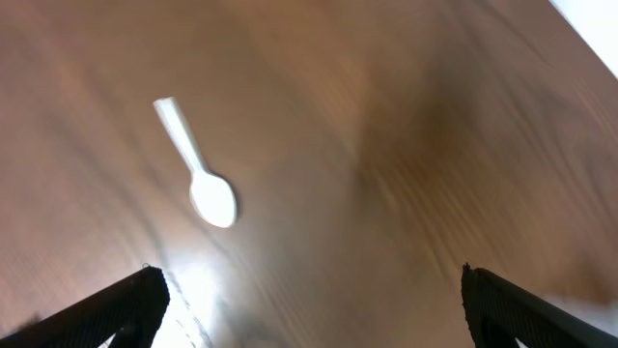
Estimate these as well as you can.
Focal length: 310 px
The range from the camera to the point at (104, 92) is 36.9 centimeters.
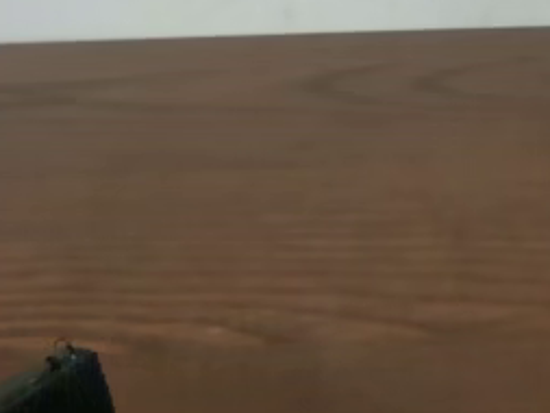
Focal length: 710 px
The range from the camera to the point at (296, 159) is 45.4 centimeters.
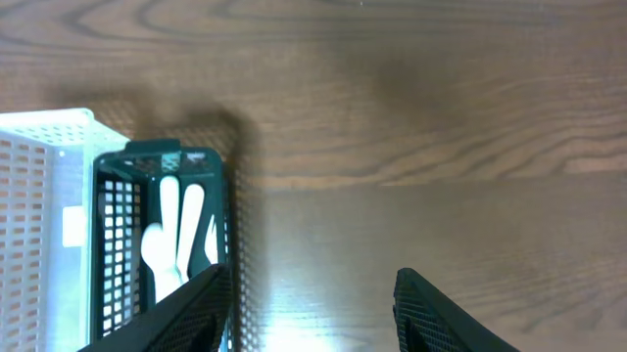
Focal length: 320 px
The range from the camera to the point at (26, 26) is 41.9 centimeters.
